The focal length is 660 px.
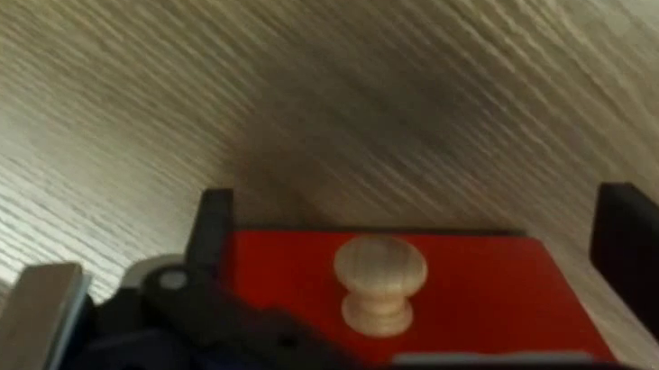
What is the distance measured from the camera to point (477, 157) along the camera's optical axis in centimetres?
21.3

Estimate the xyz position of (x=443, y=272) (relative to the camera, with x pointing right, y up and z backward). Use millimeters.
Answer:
(33, -26, -199)

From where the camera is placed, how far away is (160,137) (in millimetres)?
211

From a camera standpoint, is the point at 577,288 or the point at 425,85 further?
the point at 577,288

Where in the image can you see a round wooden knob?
(379,268)

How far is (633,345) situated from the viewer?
245 millimetres

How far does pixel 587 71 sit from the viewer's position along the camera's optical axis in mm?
200

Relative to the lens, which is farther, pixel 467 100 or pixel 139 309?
pixel 467 100

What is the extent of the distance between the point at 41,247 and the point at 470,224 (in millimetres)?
148

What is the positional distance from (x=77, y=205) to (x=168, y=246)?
3.3 cm

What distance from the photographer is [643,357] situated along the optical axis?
0.815ft

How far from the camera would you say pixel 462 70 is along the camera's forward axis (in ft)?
0.655

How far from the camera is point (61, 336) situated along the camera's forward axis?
0.323 feet

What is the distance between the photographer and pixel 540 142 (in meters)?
0.211

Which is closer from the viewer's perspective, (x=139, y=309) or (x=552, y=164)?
(x=139, y=309)

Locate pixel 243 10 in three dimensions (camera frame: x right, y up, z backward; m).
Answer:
(-0.025, 0.052, -0.191)

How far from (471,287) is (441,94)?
58 millimetres

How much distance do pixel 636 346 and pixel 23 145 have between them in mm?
224
